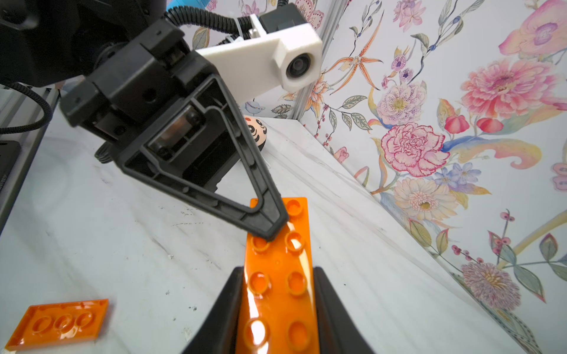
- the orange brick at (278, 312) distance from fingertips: 0.8 inches.
